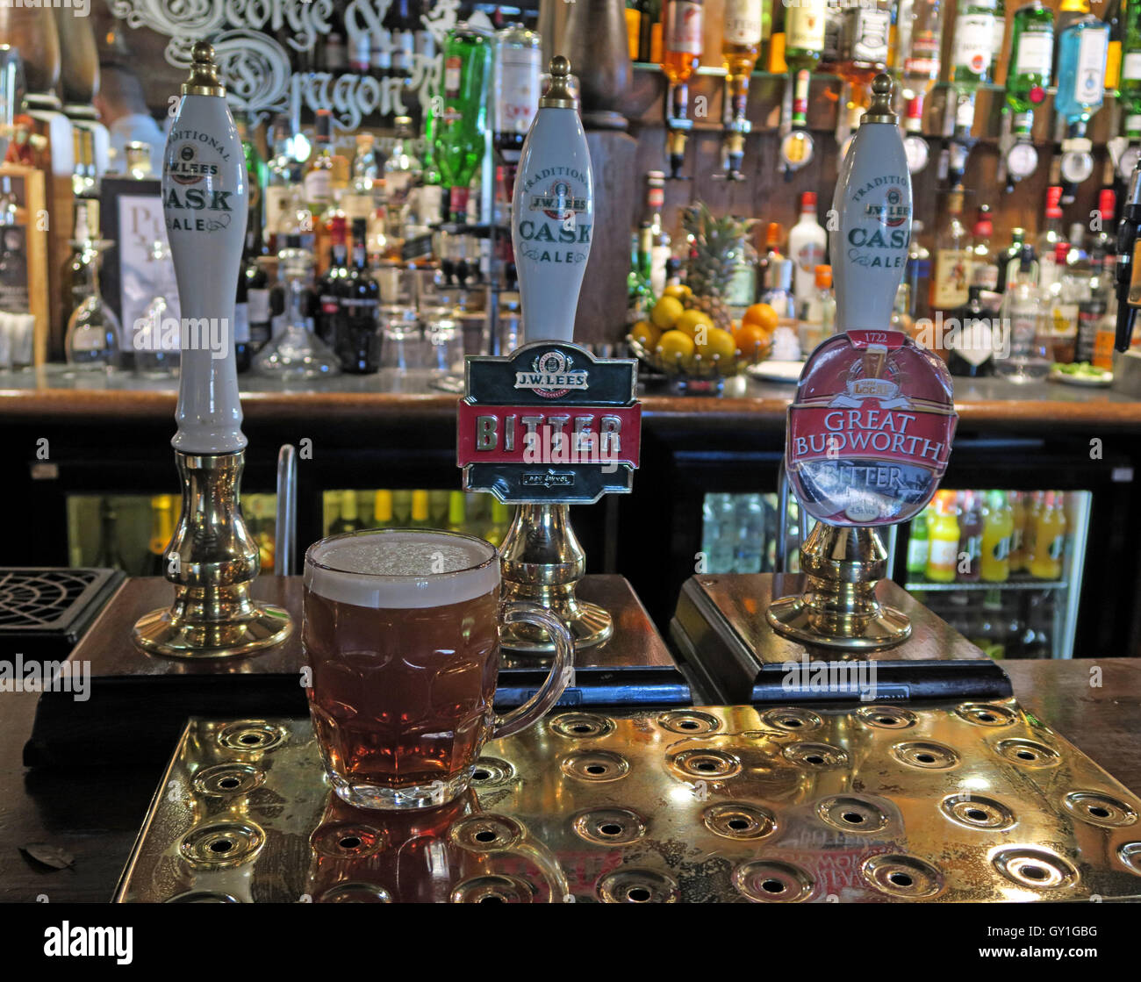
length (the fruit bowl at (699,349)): 0.21 m.
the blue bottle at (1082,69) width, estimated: 0.08 m.
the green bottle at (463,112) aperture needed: 0.07 m.
